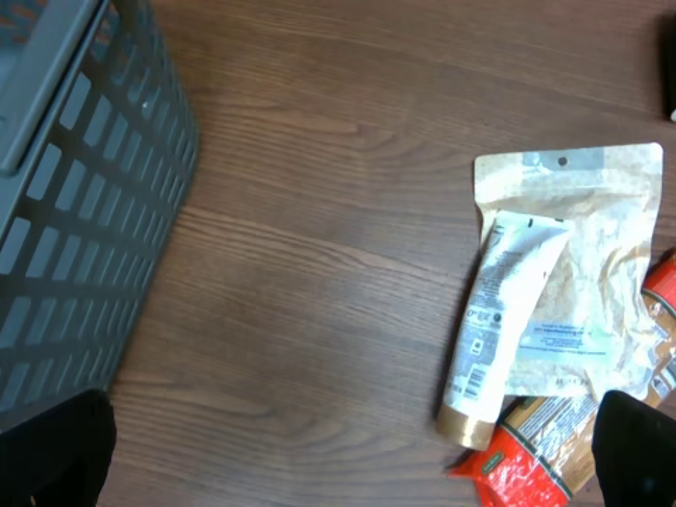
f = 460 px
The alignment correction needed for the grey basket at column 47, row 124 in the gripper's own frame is 123mm left and 39mm up.
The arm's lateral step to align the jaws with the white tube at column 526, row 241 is 158mm right.
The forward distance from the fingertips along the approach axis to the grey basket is 119mm.
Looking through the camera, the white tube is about 409mm away.
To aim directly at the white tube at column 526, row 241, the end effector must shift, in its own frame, down.
